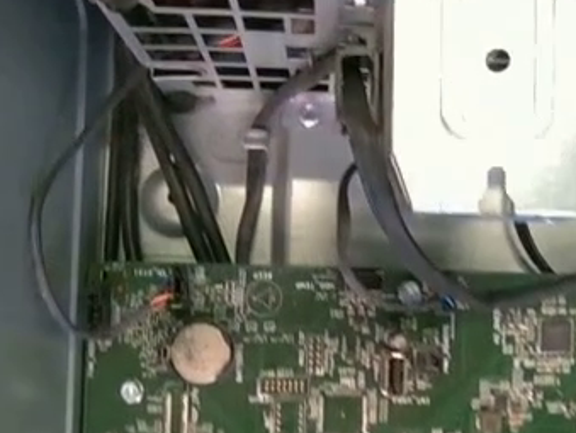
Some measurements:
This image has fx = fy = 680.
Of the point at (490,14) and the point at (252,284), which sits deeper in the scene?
the point at (252,284)

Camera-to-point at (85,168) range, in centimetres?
24.1 cm

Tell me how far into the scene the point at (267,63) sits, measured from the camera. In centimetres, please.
22.1 cm

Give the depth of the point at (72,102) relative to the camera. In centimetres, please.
22.8 cm

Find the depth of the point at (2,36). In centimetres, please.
17.9 cm

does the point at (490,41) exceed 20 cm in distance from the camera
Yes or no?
no

